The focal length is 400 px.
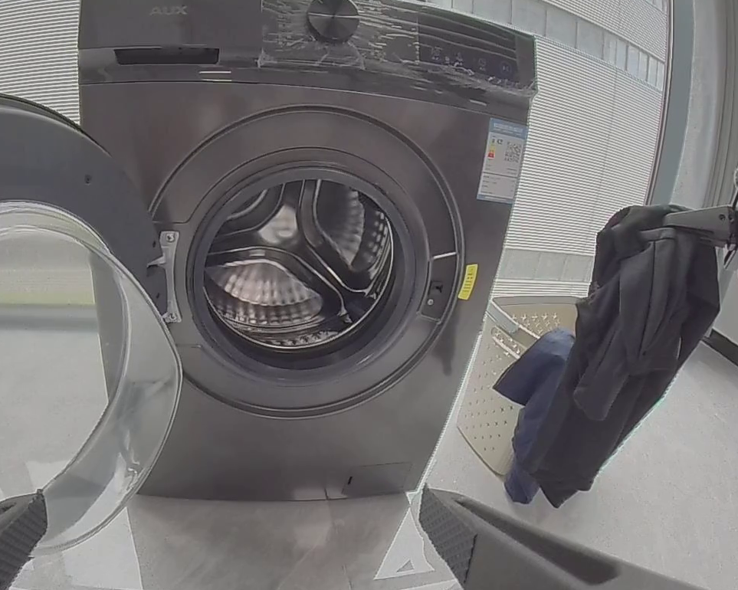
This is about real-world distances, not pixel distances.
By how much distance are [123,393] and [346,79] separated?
0.436 meters

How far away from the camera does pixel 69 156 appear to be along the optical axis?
0.253 m

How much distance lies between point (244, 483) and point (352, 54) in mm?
698

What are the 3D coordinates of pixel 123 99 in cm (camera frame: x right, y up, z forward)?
(-26.3, 23.2, 36.5)

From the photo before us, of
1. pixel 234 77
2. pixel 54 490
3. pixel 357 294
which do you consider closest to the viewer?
pixel 54 490

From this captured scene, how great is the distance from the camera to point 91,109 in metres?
0.355

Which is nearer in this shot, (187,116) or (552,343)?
(187,116)

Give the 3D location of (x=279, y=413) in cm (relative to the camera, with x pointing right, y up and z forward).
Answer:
(-13.6, -19.0, 61.2)

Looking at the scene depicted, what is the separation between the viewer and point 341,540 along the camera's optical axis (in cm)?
67.6

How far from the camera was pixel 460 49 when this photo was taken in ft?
1.544

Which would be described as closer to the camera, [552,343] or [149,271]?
[149,271]

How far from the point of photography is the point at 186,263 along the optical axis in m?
0.474

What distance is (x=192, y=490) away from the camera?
0.637 meters

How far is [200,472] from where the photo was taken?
24.44 inches

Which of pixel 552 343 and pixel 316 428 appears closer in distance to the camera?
pixel 316 428

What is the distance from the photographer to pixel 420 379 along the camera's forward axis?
0.667 m

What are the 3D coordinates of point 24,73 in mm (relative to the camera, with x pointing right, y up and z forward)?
(-957, 697, 782)

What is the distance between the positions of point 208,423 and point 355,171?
17.27 inches

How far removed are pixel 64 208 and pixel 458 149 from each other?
18.51 inches

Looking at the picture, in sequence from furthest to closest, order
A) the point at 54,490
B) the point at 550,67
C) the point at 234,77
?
the point at 550,67 > the point at 234,77 > the point at 54,490

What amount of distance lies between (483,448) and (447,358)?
1.360 ft

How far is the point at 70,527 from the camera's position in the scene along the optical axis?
0.244 m

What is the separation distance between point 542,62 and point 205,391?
1.597m
